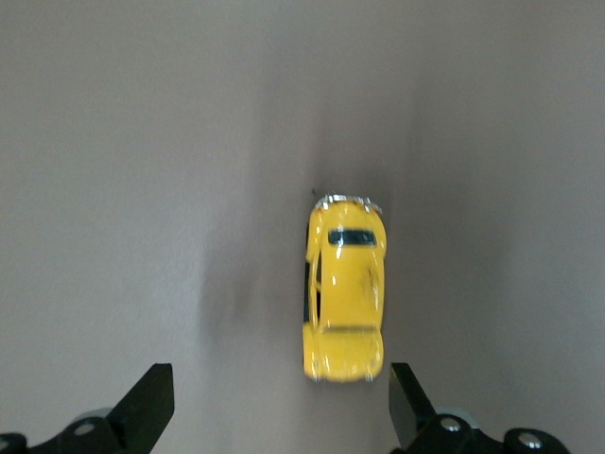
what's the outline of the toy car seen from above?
It's an elongated, rounded shape.

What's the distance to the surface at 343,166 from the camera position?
23.2 cm

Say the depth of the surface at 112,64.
21.7 cm

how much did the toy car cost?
Can't tell from a photo.

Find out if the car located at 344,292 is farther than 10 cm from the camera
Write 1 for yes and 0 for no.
1

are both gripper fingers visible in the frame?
Yes, one shows at the bottom left and one at the bottom right.

